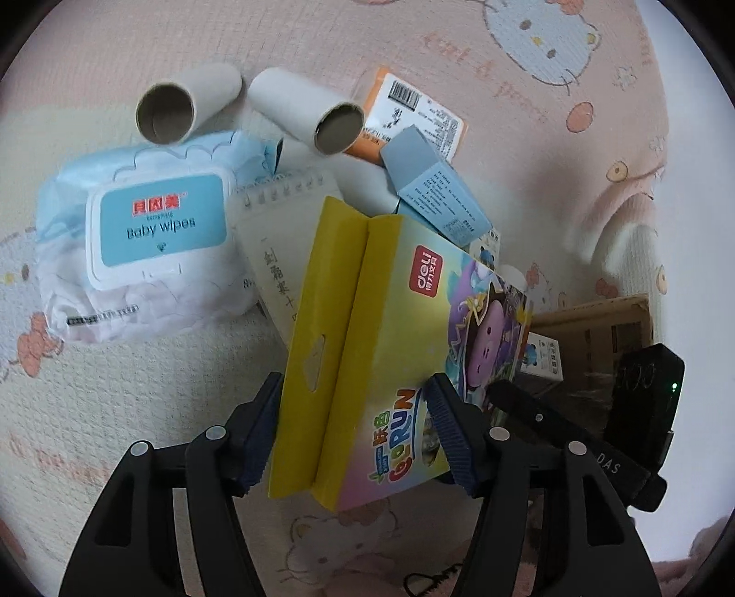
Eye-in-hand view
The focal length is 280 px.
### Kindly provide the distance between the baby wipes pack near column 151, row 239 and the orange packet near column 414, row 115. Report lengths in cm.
21.5 cm.

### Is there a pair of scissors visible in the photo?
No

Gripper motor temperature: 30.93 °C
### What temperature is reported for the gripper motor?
The gripper motor temperature is reported as 30.93 °C.

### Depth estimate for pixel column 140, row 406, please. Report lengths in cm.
13.4 cm.

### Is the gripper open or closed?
Open, with its fingers apart

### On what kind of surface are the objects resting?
A pale, cartoon-patterned quilted cloth

